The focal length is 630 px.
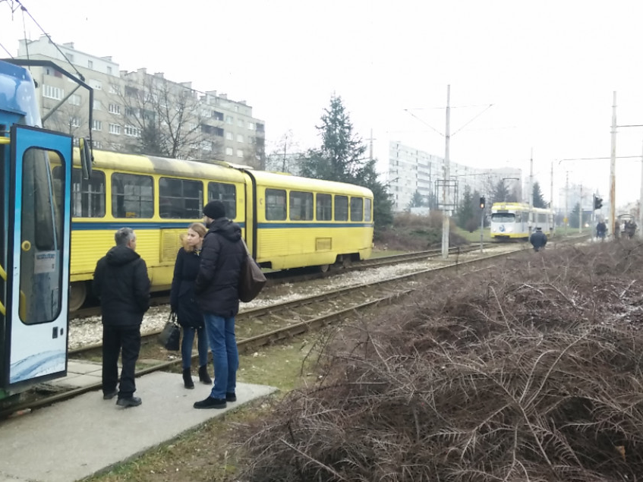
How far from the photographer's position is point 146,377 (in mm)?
6687

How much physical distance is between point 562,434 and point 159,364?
514 centimetres

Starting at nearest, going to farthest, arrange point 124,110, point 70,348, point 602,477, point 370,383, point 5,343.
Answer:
point 602,477 → point 370,383 → point 5,343 → point 70,348 → point 124,110

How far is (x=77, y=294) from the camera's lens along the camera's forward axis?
1083 centimetres

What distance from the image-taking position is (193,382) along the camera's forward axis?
252 inches

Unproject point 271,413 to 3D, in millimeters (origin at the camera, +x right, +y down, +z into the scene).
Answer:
(-355, 1220, 4449)

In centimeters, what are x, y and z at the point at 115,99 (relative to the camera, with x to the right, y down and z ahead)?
(-1531, -1057, 4648)

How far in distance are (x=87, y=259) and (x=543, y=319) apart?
7.92 metres

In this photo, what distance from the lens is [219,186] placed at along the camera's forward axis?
44.8ft

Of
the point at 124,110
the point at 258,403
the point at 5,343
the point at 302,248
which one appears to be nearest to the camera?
the point at 5,343

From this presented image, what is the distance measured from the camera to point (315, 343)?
5.93m

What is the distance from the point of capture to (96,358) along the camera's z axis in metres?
7.94

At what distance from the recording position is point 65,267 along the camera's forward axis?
5.49 m

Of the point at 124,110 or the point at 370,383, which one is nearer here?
the point at 370,383

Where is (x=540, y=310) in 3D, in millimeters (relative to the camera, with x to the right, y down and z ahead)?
(1796, 566, 5210)

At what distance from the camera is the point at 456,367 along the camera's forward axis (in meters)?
3.81

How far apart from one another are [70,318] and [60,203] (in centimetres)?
572

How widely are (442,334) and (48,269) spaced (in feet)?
11.2

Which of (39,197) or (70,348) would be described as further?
(70,348)

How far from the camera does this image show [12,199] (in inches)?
193

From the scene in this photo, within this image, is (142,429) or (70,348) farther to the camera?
(70,348)

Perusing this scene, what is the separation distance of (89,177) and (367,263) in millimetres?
17421

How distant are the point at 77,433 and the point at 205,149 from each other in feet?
153
